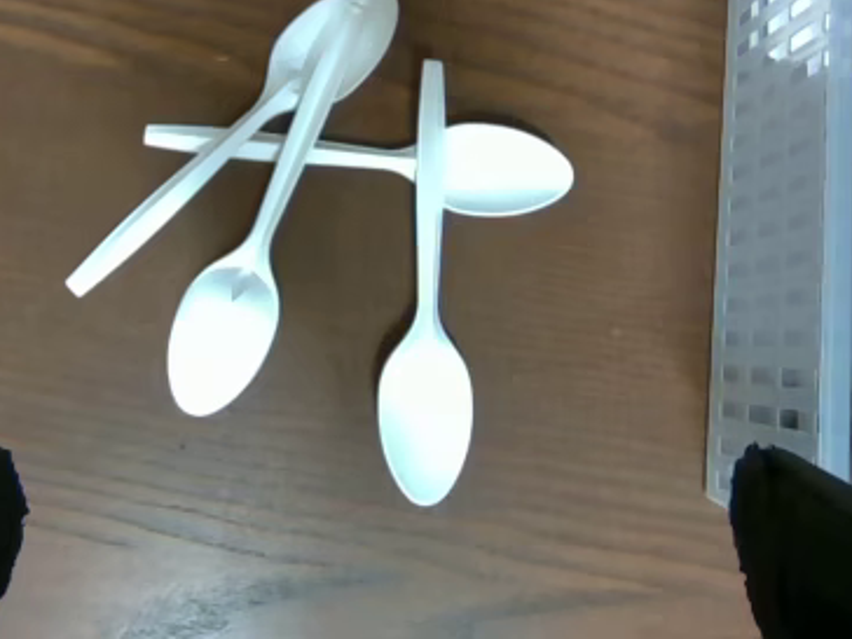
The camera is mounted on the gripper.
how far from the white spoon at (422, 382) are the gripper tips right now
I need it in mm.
193
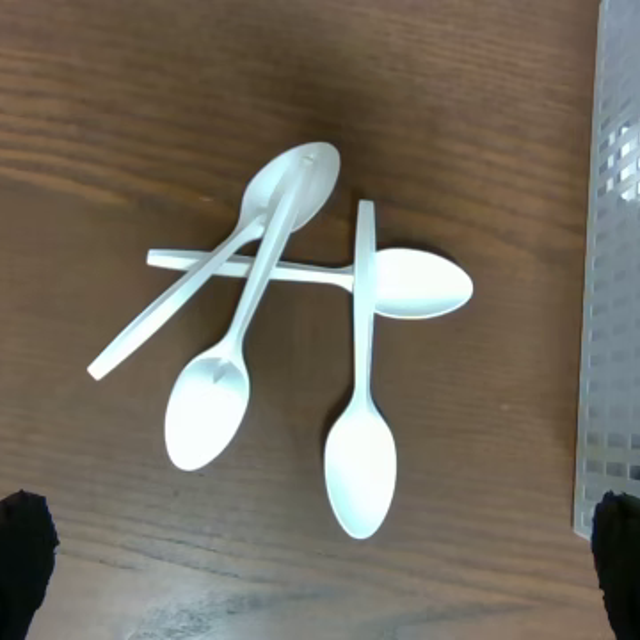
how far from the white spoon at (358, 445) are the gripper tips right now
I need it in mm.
193
